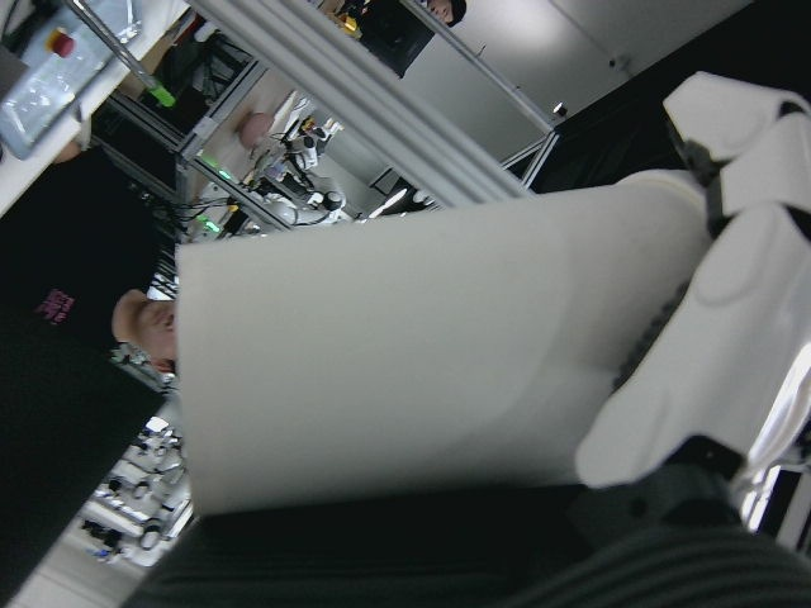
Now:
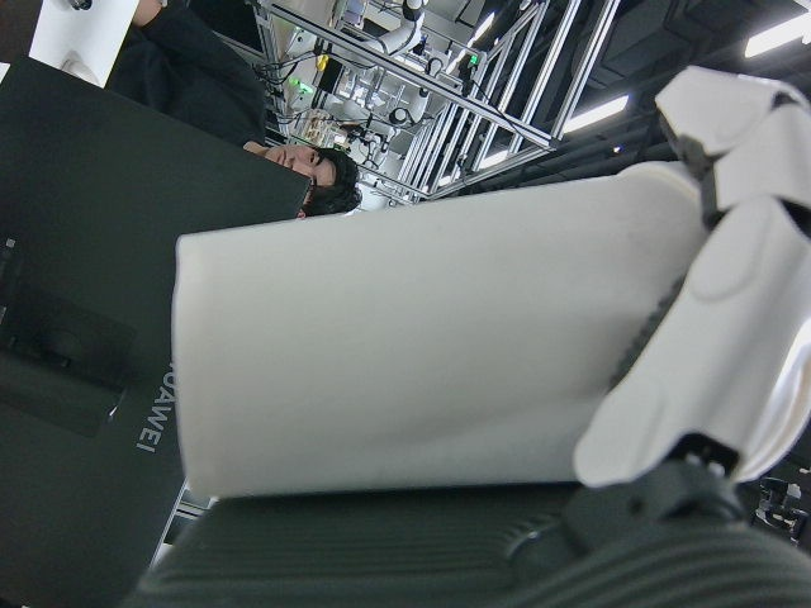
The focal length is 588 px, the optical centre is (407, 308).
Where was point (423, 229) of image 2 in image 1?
moved
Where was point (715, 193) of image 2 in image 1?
moved
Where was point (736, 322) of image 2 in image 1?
moved
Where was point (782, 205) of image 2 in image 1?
moved
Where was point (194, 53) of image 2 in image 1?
[99, 198]
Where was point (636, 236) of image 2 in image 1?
moved
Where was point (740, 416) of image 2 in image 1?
moved
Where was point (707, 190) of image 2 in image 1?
moved
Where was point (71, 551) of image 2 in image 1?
out of view
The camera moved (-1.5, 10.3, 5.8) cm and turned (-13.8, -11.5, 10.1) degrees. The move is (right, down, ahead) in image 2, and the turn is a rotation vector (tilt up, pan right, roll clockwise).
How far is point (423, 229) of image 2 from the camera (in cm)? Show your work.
Match in image 1: it moved, so can't triangulate
Depth ≈ 11.3 cm
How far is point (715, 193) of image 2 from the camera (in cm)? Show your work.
Match in image 1: it moved, so can't triangulate
Depth ≈ 9.5 cm
